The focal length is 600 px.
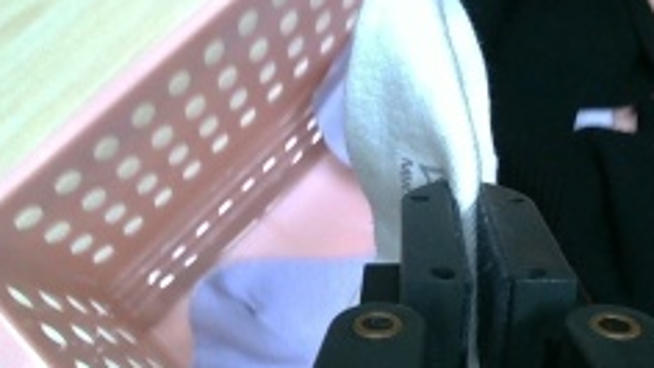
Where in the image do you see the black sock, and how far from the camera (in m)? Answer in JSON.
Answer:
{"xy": [624, 164], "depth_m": 0.228}

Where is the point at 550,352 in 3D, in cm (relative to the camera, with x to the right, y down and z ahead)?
(3.1, 2.3, 7.8)

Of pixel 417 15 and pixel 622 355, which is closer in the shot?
pixel 622 355

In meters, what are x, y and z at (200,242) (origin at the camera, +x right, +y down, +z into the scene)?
(-0.050, 0.024, 0.256)

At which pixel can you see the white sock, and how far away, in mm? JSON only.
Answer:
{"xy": [422, 112], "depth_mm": 118}

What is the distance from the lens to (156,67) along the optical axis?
19.3cm

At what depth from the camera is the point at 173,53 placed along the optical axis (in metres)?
0.194

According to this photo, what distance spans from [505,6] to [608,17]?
0.171 ft

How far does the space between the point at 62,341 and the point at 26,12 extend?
0.179 meters

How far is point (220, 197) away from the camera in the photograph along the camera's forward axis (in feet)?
0.853

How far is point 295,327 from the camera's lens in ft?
0.781

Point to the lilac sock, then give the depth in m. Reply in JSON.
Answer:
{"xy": [250, 330], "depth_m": 0.235}

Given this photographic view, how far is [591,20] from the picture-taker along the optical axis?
0.262 m

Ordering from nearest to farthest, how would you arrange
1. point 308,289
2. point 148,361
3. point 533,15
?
point 148,361, point 308,289, point 533,15

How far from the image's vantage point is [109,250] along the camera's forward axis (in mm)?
239

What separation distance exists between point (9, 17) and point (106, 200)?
0.133 m

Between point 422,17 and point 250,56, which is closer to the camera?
point 422,17

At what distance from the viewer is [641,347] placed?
2.56 inches

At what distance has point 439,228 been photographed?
96 mm

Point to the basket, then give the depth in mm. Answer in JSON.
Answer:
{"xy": [70, 247], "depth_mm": 218}

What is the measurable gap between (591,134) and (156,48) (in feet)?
0.544
